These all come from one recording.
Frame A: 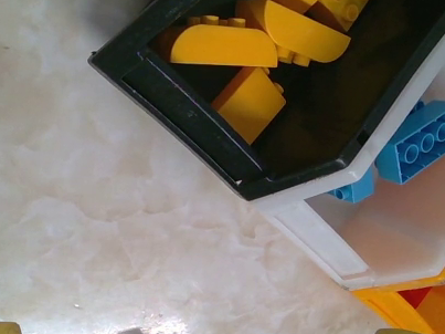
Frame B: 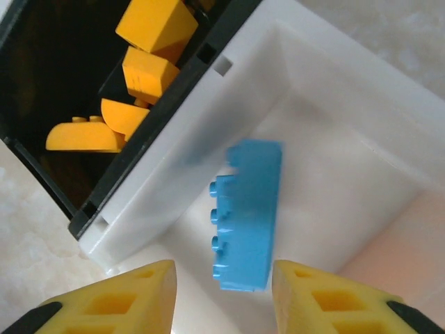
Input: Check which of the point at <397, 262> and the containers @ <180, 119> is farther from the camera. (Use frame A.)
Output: Between the point at <397, 262> and the containers @ <180, 119>, the object deeper in the scene is the point at <397, 262>.
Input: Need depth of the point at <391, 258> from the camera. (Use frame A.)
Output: The camera is separated from the point at <391, 258> by 303 mm.
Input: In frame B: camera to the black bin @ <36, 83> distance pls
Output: The camera is separated from the black bin @ <36, 83> by 184 mm.
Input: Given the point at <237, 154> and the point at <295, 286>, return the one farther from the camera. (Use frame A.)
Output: Of the point at <237, 154> and the point at <295, 286>, the more distant from the viewpoint is the point at <295, 286>.
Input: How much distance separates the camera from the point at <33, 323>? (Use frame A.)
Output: The point at <33, 323> is at a depth of 241 mm.
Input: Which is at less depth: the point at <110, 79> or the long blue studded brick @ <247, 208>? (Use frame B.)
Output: When the point at <110, 79> and the long blue studded brick @ <247, 208> are compared by distance to the camera, the closer is the long blue studded brick @ <247, 208>.
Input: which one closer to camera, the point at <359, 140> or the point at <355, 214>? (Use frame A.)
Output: Depth-wise, of the point at <359, 140> and the point at <355, 214>, the nearer is the point at <359, 140>.
